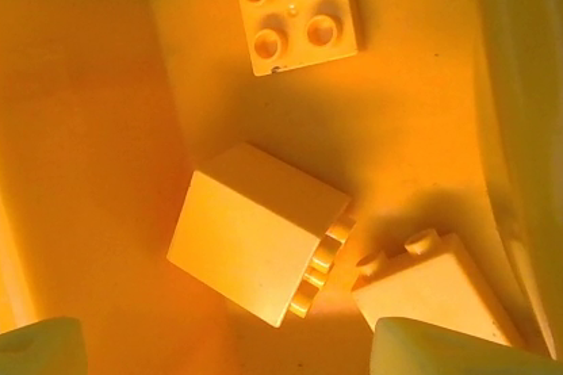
[request] As viewed from the wrist camera, by how much is the square four-stud brick located at <298, 5> above or below the gripper's line? Answer in a sentence.
[reply] For the arm to point straight at the square four-stud brick located at <298, 5>, its up/down shift in the gripper's own frame is 0.042 meters up.
[request] Could you work out how far sideways the hand has to go to line up with the tipped brick located at <252, 229>? Answer in a sentence.
[reply] Measured sideways from the fingers, the position of the tipped brick located at <252, 229> is 0.007 meters right.
[request] How much do the fingers need to go left or right to get in line with the square four-stud brick located at <298, 5>? Answer in a sentence.
[reply] The side-to-side move that centers the gripper on the square four-stud brick located at <298, 5> is 0.020 meters right.
[request] If the gripper moves 0.03 meters in the direction it points, is it still short of the tipped brick located at <252, 229>, or not?
[reply] Yes
